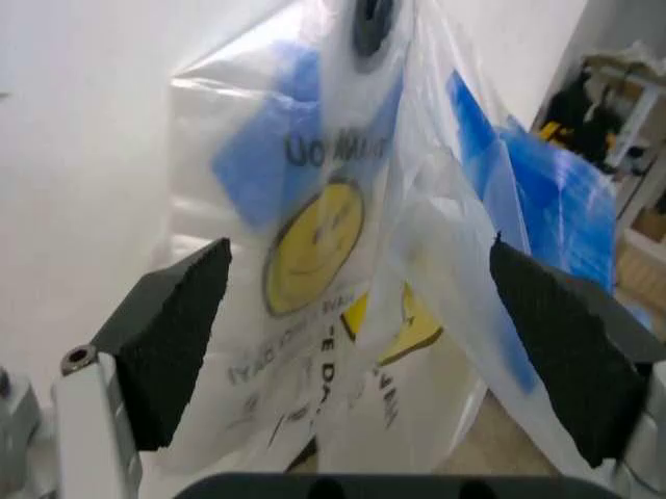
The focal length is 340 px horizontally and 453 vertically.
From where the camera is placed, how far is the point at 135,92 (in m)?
0.217

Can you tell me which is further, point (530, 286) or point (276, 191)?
point (276, 191)

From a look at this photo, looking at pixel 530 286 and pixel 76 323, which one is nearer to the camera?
pixel 530 286

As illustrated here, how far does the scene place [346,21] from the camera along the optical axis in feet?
0.869

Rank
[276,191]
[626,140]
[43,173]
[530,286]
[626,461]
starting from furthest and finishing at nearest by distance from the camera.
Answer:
[626,140] > [276,191] > [43,173] > [530,286] > [626,461]

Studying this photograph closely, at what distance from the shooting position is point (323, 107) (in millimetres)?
279

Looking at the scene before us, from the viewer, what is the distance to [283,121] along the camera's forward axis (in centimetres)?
26.2

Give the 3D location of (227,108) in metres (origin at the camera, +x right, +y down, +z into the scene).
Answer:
(-0.078, -0.079, 0.247)

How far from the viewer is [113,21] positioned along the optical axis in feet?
0.644

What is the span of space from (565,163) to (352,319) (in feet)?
0.993

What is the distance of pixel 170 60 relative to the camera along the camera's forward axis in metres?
0.223

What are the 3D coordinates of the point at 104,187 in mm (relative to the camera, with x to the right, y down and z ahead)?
(-157, -33, 229)

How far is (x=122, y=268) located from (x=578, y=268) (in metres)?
0.328

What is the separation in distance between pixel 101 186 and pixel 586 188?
329 millimetres

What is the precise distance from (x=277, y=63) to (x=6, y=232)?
19.3 cm

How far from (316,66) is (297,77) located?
0.060 ft

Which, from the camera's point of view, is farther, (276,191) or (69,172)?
(276,191)

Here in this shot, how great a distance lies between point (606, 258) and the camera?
8.79 inches

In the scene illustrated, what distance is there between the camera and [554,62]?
596 millimetres

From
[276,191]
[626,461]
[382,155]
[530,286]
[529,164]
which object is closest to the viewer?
[626,461]

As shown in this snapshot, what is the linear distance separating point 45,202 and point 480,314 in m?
0.265

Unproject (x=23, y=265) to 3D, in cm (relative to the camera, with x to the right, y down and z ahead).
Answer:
(-20.3, 0.7, 21.7)

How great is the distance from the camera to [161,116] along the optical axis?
233 millimetres
